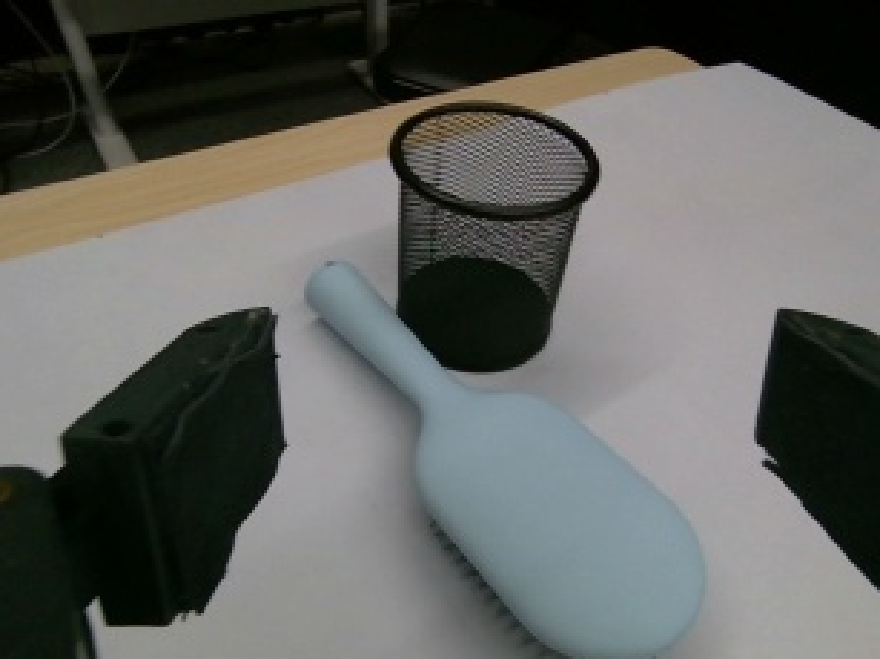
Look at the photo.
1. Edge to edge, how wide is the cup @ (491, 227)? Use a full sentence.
A gripper closing on the cup @ (491, 227) needs an opening of about 7.5 cm.
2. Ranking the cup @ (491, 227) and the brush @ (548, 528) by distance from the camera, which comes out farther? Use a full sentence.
Measured from the camera, the farther of the cup @ (491, 227) and the brush @ (548, 528) is the cup.
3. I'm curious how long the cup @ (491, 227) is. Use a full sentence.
At its longest, the cup @ (491, 227) measures roughly 12.8 cm.
